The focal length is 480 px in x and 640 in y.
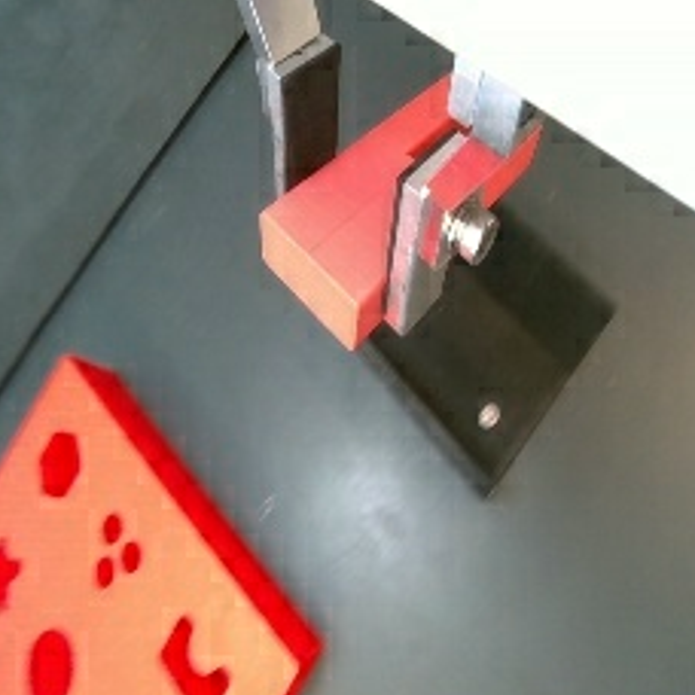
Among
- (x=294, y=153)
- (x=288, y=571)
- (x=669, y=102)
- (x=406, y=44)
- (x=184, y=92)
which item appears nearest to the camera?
(x=669, y=102)

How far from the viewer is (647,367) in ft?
0.940

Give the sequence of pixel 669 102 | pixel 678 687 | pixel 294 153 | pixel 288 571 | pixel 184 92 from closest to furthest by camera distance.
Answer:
pixel 669 102
pixel 294 153
pixel 678 687
pixel 288 571
pixel 184 92

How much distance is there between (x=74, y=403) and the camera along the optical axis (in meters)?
0.319

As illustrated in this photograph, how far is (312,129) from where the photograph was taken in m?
0.145

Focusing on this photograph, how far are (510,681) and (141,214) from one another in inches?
14.63

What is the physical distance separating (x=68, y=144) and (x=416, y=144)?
32.6 cm

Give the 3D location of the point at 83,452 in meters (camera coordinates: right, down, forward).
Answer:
(-0.177, 0.053, 0.310)

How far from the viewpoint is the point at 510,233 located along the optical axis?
286 mm

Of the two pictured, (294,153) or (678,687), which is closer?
(294,153)

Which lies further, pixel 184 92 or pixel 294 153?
pixel 184 92

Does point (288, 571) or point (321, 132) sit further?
point (288, 571)

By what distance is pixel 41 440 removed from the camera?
1.053 feet

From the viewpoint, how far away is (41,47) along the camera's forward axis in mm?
345

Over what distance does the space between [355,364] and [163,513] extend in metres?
0.143

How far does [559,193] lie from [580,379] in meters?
0.093

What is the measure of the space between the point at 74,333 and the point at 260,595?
0.795 feet

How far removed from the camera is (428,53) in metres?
0.358

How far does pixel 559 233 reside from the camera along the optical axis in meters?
0.312

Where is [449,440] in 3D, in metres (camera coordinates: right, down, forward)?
(0.052, 0.036, 0.247)

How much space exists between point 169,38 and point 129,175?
0.294 feet

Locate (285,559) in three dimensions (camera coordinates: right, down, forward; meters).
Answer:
(-0.042, 0.106, 0.317)

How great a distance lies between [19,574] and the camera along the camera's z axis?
12.06 inches
